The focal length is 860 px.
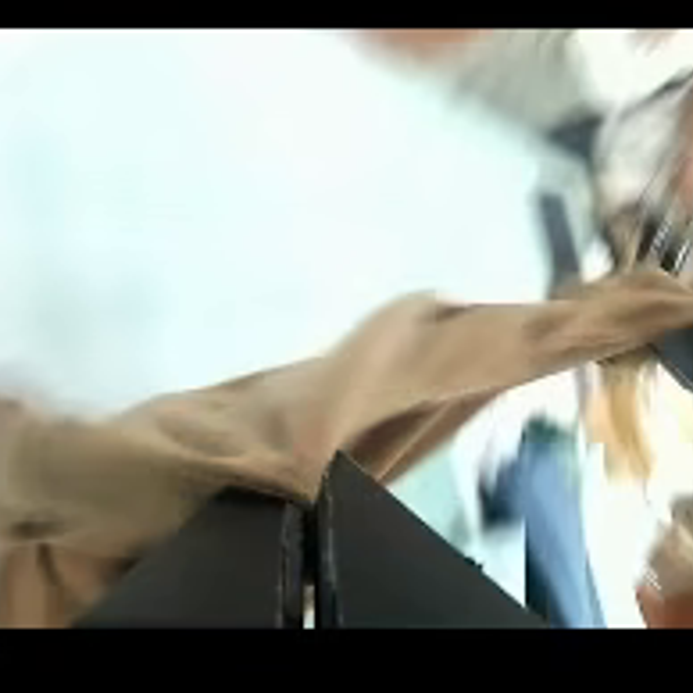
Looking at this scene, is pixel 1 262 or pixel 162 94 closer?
pixel 1 262

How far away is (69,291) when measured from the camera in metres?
0.516

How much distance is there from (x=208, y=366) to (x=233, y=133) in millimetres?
201

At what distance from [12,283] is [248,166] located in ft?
0.895

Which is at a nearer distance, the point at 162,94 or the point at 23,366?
the point at 23,366

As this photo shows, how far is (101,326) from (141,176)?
11.9cm

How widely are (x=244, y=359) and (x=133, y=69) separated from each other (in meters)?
0.221

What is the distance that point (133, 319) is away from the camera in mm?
562

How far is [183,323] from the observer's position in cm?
60.7

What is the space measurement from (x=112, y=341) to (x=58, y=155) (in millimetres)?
119

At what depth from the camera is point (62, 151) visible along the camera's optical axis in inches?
20.63

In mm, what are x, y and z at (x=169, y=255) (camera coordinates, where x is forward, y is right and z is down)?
(606, -125, -65)

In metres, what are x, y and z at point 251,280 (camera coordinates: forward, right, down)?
(0.673, -0.074, -0.052)

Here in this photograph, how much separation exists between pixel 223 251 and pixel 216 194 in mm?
46

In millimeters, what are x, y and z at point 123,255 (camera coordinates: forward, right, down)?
(563, -147, -60)

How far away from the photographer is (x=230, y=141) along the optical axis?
0.690 meters

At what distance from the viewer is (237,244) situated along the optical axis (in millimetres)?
675

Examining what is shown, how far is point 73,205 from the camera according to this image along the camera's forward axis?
52.8cm

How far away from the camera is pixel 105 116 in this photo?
56.2 cm

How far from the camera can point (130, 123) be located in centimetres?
58.6
